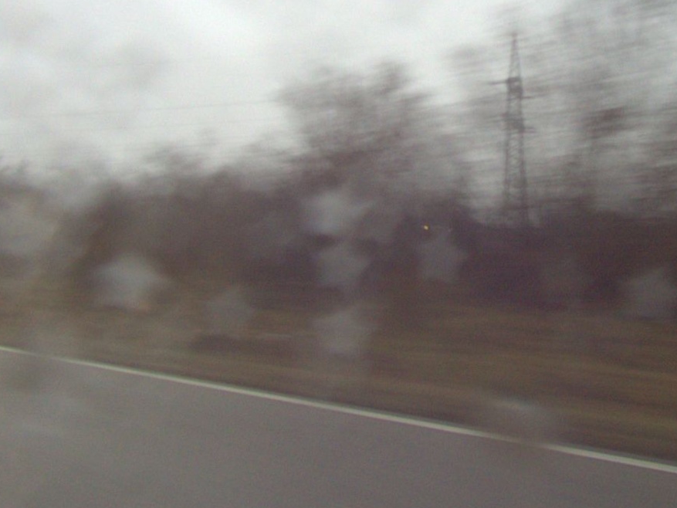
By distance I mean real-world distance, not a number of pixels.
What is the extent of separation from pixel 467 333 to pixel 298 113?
382 inches

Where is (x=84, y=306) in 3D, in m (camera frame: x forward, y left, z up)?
(18.15, 5.81, -1.17)

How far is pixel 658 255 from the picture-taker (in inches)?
371

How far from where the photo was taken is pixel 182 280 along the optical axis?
55.1ft

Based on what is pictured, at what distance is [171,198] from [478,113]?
9.00m

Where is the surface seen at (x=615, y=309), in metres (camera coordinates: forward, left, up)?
(9.54, -3.50, -0.68)

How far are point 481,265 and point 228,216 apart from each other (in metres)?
6.05

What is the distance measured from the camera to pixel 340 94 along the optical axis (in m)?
17.1

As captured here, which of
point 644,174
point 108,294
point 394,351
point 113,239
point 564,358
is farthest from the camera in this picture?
point 113,239

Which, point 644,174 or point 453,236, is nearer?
point 644,174

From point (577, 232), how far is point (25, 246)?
17.0m

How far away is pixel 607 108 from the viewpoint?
42.0ft

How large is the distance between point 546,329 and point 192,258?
30.7 ft

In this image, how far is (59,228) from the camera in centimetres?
2157

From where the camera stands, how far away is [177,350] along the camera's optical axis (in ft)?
43.8

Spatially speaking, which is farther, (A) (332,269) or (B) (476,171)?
(A) (332,269)

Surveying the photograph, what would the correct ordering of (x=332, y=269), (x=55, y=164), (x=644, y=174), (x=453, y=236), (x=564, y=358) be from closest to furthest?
(x=564, y=358) → (x=644, y=174) → (x=453, y=236) → (x=332, y=269) → (x=55, y=164)

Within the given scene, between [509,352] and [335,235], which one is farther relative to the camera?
[335,235]

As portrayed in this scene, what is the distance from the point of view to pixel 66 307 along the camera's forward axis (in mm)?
18529

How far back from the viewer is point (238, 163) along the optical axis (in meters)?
17.2

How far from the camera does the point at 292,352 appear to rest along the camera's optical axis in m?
11.8

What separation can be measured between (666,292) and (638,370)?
1.31 m

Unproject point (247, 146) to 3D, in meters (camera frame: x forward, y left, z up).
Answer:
(19.62, 2.27, 2.66)
